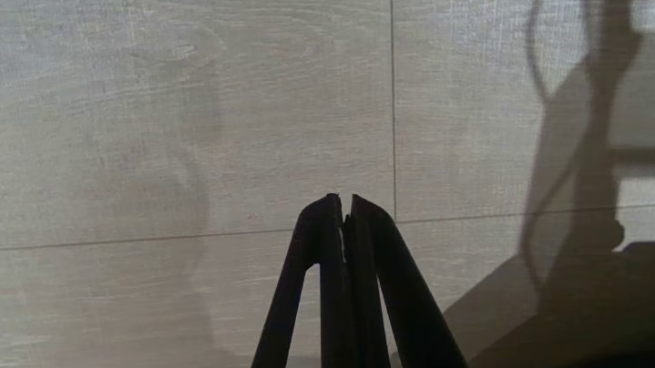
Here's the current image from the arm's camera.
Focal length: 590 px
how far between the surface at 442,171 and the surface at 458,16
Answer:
108 millimeters
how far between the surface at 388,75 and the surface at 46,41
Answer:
239 millimeters
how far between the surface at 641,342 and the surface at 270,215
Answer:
331 millimeters
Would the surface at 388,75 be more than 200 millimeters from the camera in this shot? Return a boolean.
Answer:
true
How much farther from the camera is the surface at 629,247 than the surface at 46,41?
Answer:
65 millimeters
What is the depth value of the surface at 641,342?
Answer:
501 millimeters
